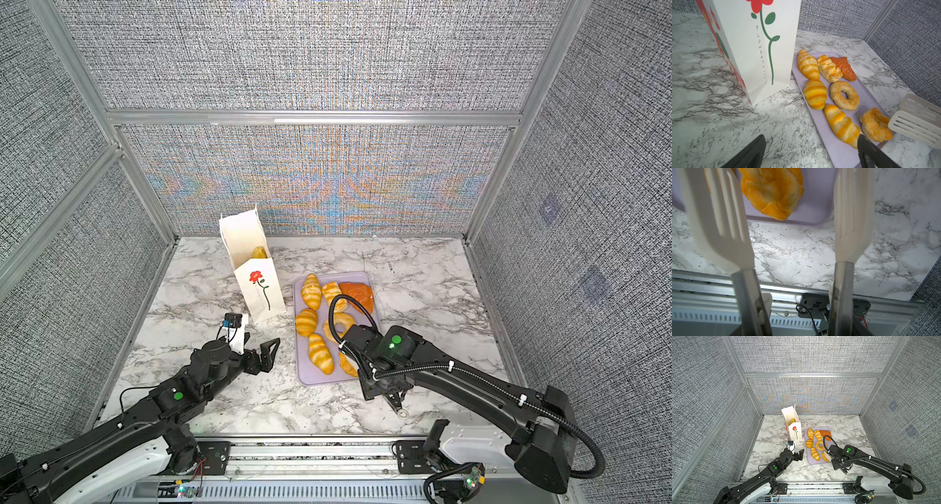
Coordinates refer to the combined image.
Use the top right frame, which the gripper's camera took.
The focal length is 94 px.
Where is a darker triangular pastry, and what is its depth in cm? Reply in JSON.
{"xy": [843, 68], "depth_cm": 36.6}
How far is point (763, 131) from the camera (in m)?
0.21
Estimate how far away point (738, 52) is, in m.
0.13
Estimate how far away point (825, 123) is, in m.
0.26
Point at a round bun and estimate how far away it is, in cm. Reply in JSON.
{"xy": [875, 125], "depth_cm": 25.1}
